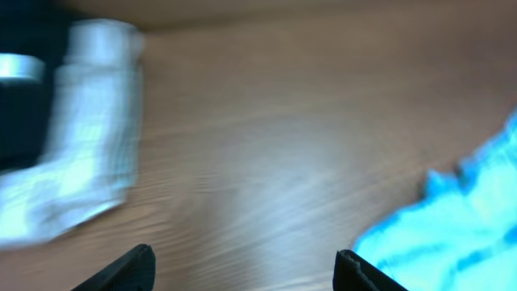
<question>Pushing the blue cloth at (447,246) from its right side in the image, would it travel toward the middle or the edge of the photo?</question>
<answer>the middle</answer>
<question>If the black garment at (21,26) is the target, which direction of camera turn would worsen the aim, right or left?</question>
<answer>right</answer>
